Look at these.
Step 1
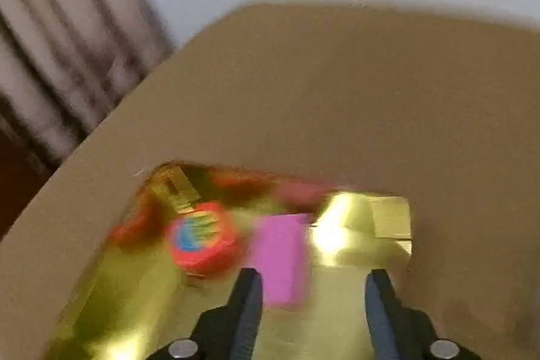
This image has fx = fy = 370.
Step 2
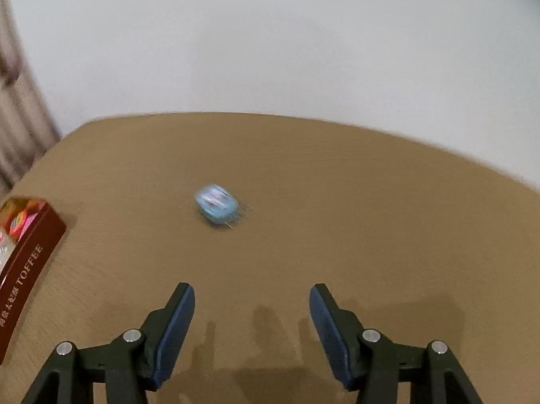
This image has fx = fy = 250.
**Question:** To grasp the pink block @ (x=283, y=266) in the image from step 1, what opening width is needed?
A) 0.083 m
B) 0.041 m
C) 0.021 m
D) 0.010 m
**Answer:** B) 0.041 m

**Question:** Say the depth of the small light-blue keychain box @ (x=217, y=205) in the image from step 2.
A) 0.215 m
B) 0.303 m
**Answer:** A) 0.215 m

